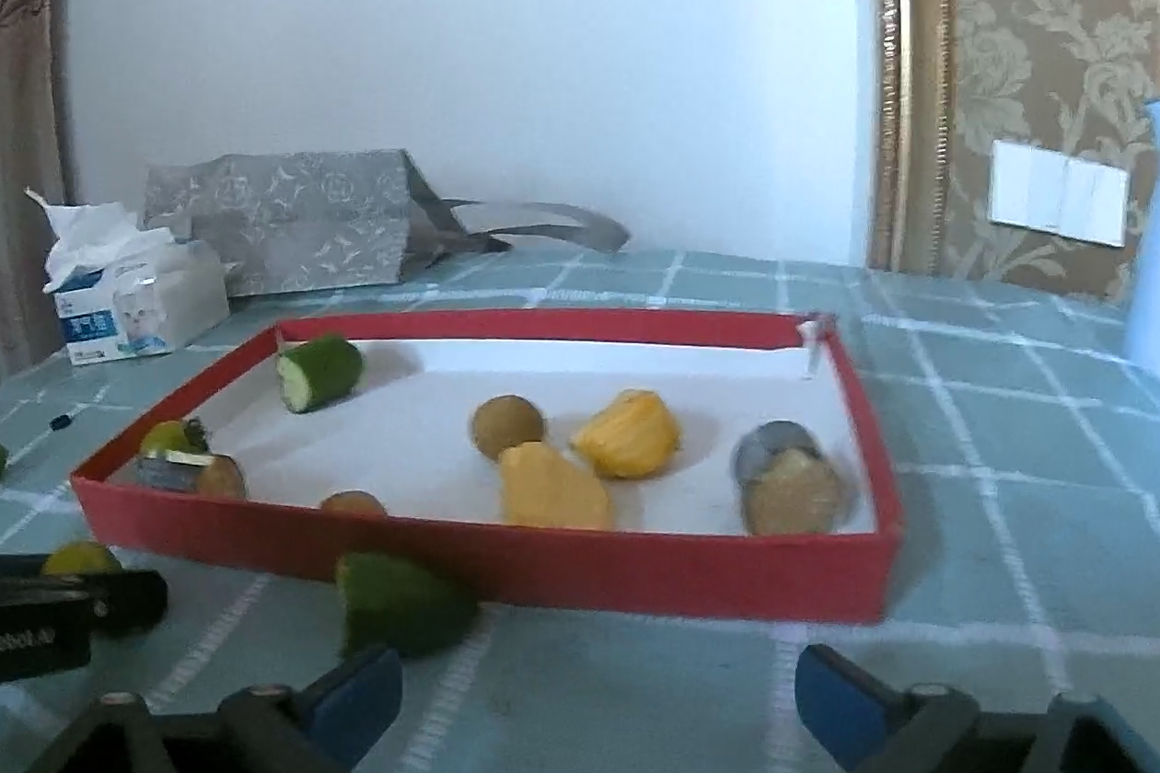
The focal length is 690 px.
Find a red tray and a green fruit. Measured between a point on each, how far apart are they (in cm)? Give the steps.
Red tray: at (836, 576), depth ≈ 19.0 cm
Green fruit: at (400, 605), depth ≈ 18.3 cm
Offset across the image ≈ 12.4 cm
Depth offset = 19.0 − 18.3 = 0.7 cm
Distance = √(offset across the image² + depth offset²) = √(12.4² + 0.7²) = 12.4 cm
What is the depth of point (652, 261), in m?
0.589
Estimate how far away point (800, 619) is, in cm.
20.0
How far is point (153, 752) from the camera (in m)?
0.065
